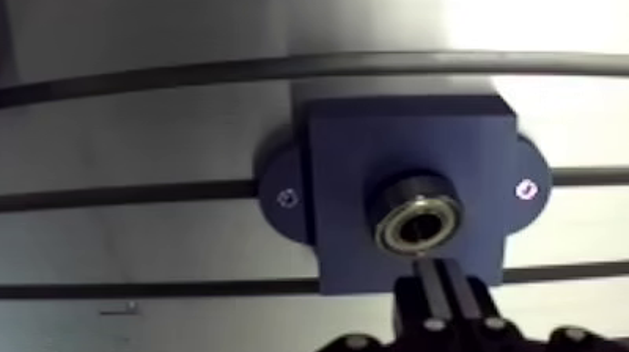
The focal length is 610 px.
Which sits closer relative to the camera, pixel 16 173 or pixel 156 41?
pixel 156 41

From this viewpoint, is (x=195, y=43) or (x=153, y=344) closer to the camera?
(x=195, y=43)

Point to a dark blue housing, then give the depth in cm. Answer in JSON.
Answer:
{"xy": [353, 159], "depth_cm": 21.4}

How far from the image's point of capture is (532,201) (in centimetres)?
23.6

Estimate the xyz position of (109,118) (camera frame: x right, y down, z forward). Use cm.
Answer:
(-8.3, -2.4, 23.5)

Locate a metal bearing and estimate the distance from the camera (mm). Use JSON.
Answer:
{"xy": [417, 222], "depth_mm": 221}

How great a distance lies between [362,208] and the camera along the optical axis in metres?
0.222

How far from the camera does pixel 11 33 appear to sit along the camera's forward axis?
218 millimetres

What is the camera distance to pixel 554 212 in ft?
0.823

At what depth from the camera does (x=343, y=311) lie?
10.82 inches

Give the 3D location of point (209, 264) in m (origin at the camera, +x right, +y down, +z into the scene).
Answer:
(-0.046, 0.039, 0.264)

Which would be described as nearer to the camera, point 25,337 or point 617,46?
point 617,46

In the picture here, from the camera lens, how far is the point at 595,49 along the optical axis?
0.218m

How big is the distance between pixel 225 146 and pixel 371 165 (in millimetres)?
61

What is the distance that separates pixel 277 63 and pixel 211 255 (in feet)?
0.295

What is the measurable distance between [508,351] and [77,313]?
0.742 feet

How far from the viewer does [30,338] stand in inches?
11.29

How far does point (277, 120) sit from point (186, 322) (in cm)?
11.2

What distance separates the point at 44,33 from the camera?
219 mm
